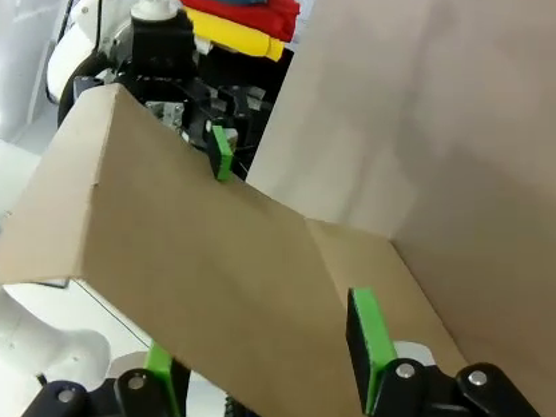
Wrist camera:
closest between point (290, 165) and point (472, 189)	point (472, 189)
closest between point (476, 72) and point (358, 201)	point (476, 72)
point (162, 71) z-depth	385 mm
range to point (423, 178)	396 mm
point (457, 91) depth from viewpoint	371 mm
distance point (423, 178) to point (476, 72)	99 mm
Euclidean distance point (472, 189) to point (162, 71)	264 mm
